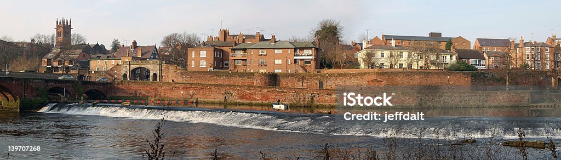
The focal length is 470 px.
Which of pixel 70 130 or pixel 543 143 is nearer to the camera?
pixel 543 143

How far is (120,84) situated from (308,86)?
2337 centimetres

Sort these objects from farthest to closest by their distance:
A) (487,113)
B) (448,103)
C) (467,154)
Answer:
(448,103)
(487,113)
(467,154)

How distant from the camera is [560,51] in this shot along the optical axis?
241 ft

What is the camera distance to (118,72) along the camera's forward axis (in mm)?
69312

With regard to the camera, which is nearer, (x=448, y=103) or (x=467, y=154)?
(x=467, y=154)

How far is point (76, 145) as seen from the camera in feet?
71.8

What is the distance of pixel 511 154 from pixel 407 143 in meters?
4.41

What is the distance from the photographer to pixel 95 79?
66.8 m

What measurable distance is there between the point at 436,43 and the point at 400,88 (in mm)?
26774

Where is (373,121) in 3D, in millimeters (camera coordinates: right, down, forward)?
(5584, 2520, 28406)

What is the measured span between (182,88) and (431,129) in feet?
121

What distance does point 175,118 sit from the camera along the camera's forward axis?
3469 cm

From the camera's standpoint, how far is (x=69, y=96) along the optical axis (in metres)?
51.8

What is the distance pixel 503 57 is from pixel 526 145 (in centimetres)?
5662

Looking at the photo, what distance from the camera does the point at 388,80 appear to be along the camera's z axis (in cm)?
5531

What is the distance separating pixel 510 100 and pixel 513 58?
17708mm

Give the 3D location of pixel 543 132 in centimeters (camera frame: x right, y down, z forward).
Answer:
(1377, 277, 2472)

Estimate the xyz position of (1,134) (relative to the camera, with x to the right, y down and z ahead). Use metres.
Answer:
(-15.05, 2.94, 25.47)

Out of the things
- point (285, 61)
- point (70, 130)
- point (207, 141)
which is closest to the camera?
point (207, 141)

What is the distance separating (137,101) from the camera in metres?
54.6

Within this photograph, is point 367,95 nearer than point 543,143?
No

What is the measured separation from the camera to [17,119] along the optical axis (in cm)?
3447
